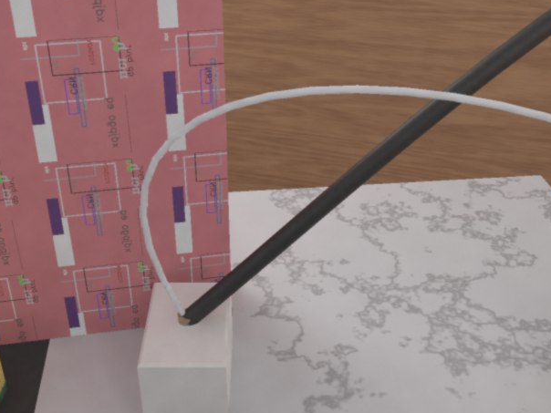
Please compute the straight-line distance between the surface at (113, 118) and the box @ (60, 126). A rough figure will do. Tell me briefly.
The surface at (113, 118) and the box @ (60, 126) are 0.03 m apart.
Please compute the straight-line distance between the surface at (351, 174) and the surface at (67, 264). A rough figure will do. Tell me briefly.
The surface at (351, 174) and the surface at (67, 264) are 0.22 m apart.
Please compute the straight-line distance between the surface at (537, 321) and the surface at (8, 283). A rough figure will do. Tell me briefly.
The surface at (537, 321) and the surface at (8, 283) are 0.40 m apart.
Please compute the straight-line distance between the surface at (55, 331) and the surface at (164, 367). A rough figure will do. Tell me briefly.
The surface at (55, 331) and the surface at (164, 367) are 0.13 m apart.
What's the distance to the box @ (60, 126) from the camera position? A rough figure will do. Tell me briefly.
The box @ (60, 126) sits 0.47 m from the camera.
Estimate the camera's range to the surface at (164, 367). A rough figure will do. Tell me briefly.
The surface at (164, 367) has a depth from the camera of 0.46 m.
